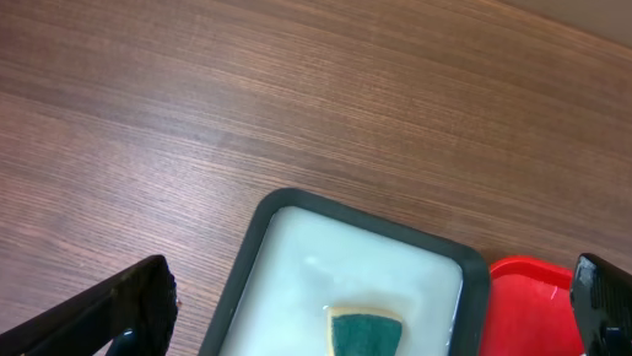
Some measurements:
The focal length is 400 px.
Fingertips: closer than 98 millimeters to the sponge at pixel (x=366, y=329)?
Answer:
No
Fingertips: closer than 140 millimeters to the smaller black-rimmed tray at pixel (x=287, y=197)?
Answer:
No
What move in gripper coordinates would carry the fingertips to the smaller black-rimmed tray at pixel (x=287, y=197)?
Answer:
73 millimeters to the left, then 123 millimeters down, then 210 millimeters forward
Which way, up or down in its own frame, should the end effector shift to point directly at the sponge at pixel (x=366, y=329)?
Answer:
Down
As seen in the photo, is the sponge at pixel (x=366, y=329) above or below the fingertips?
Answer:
Below
